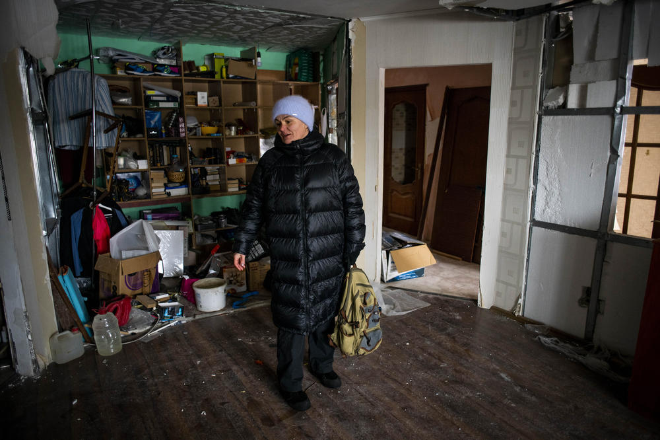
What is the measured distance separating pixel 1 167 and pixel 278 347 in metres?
1.88

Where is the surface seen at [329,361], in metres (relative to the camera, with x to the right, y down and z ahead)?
(0.00, 0.84, 2.50)

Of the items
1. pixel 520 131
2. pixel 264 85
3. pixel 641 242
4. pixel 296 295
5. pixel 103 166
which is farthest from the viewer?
pixel 264 85

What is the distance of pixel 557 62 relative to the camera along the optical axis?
2969mm

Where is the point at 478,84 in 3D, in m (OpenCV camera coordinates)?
(1.66, -1.51, 4.74)

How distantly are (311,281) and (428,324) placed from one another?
149cm

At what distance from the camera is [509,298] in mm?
3445

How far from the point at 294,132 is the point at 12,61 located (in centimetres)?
169

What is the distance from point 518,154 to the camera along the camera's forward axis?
10.7 feet

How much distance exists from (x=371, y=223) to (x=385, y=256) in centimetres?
39

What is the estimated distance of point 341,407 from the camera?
230 cm

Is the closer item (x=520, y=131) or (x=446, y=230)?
(x=520, y=131)

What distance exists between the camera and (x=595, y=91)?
273 cm

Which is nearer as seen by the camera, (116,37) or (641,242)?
(641,242)

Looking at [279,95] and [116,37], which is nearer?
[116,37]

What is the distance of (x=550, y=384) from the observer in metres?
2.51

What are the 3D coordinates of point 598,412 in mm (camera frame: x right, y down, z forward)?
(1429, 1022, 2254)

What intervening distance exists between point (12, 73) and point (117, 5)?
4.16 feet

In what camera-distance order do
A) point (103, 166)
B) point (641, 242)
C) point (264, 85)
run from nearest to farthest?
point (641, 242) → point (103, 166) → point (264, 85)

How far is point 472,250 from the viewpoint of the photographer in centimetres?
481

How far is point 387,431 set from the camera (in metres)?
2.12

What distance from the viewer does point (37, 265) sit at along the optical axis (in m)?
2.62

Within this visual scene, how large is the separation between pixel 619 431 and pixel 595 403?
222mm
